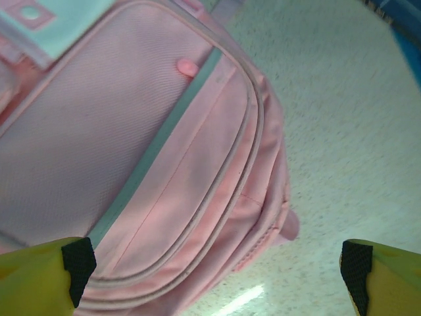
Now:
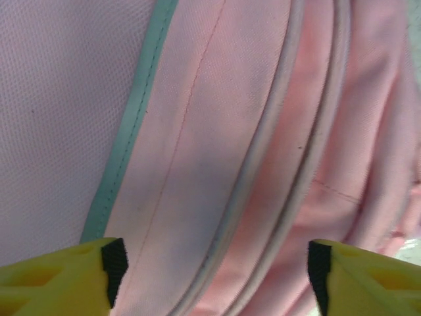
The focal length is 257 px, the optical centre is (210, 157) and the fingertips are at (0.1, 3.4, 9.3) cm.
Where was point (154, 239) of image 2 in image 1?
[158, 209]
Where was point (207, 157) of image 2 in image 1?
[199, 167]
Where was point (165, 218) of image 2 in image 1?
[170, 195]
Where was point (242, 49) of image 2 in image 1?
[226, 120]
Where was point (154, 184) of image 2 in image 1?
[167, 173]
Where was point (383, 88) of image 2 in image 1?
[275, 154]
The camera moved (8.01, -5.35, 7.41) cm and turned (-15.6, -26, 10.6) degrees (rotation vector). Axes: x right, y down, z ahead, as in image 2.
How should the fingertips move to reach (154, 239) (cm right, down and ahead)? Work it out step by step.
Same point in image 1: (158, 209)
Lens distortion: small
With the camera's turn undone = (158, 209) rotated by (15.6, 26, -10.6) degrees = (281, 135)
Disparity in x = 281 - 154 = 127 px
Pixels from centre = 281 - 210 = 71 px
Depth = (focal length * move right - pixels from centre * move ahead) / disparity = (257 * 8.01 - 71 * 7.41) / 127 = (2058.57 - 526.11) / 127 = 1532.46 / 127 = 12.1 cm
Right of the camera = (x - centre x) * depth / focal length = (154 - 210) * 12.1 / 257 = -2.6 cm
Down from the camera = (y - centre y) * depth / focal length = (239 - 157) * 12.1 / 257 = 3.9 cm
From the fingertips = (right, down, depth) - fingertips = (-2.6, 3.9, 12.1) - (0.1, 3.4, 9.3) = (-2.7, 0.5, 2.8) cm
Would the fingertips close on that exact spot? no
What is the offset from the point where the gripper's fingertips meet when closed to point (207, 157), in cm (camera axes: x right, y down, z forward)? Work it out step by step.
Same point in image 1: (199, 167)
Lens distortion: small
With the camera's turn undone = (199, 167) rotated by (15.6, 26, -10.6) degrees = (319, 83)
Disparity in x = 319 - 207 = 112 px
Pixels from centre = 319 - 210 = 109 px
Depth = (focal length * move right - pixels from centre * move ahead) / disparity = (257 * 8.01 - 109 * 7.41) / 112 = (2058.57 - 807.69) / 112 = 1250.88 / 112 = 11.2 cm
Right of the camera = (x - centre x) * depth / focal length = (207 - 210) * 11.2 / 257 = -0.1 cm
Down from the camera = (y - centre y) * depth / focal length = (157 - 157) * 11.2 / 257 = 0.0 cm
From the fingertips = (right, down, depth) - fingertips = (-0.1, 0.0, 11.2) - (0.1, 3.4, 9.3) = (-0.2, -3.4, 1.9) cm
Would the fingertips close on that exact spot? no
